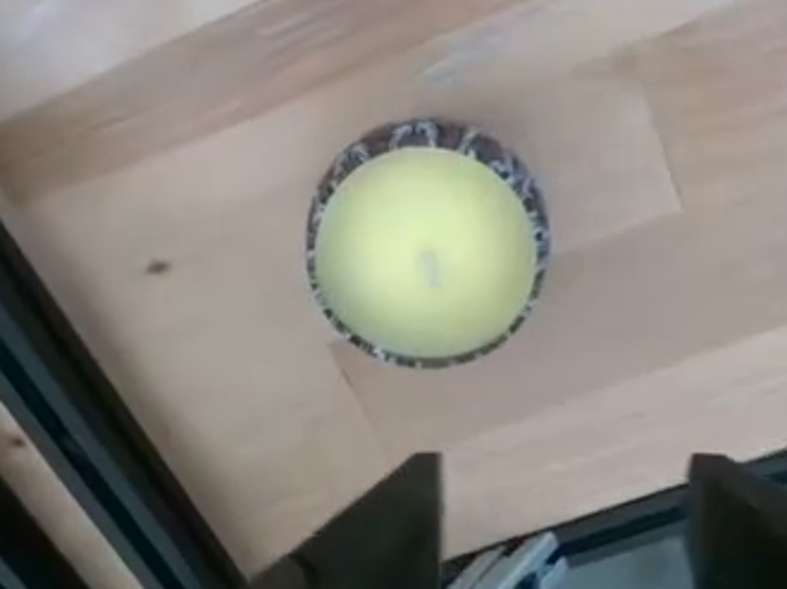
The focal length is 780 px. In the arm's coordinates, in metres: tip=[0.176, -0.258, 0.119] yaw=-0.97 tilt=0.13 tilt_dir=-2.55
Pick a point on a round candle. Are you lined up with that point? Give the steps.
Round candle: at (423, 242)
Where the gripper would land: (528, 249)
Offset right in the image: about -0.026 m
Offset up in the image: about 0.003 m
Image right, in the arm's axes = (cos(yaw), sin(yaw)) = (cos(-0.97), sin(-0.97)) = (0.565, -0.825)
Image up, in the arm's axes = (-sin(yaw), cos(yaw)) = (0.825, 0.565)
Move = offset right * image right + offset up * image up = -0.026 * (0.565, -0.825) + 0.003 * (0.825, 0.565) = (-0.012, 0.023) m
Goal = tip + move = (0.176, -0.258) + (-0.012, 0.023) = (0.164, -0.235) m
Length of the move = sqrt((-0.012)^2 + 0.023^2) = 0.026 m
Lined up (within 0.02 m)? 0.026 >= 0.02, so no
